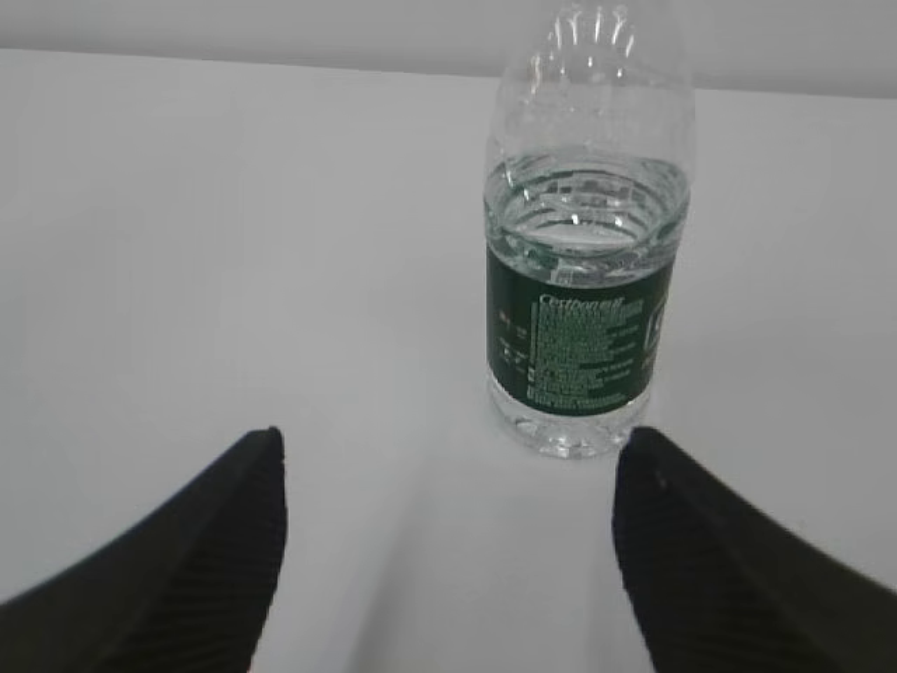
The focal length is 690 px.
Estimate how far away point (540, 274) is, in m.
0.192
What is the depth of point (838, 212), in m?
0.350
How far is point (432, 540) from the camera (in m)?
0.221
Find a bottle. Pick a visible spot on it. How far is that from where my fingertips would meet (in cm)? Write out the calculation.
Where the fingertips would meet: pixel (444, 455), depth ≈ 12.1 cm
Bottle: pixel (558, 188), depth ≈ 18.9 cm
Forward = object depth − fingertip depth = 18.9 − 12.1 = 6.8 cm
Right of the fingertips ≈ 3.1 cm
Down from the fingertips ≈ -5.9 cm
Straight-line distance = √(forward² + right² + down²) = √(6.8² + 3.1² + (-5.9)²) = 9.5 cm
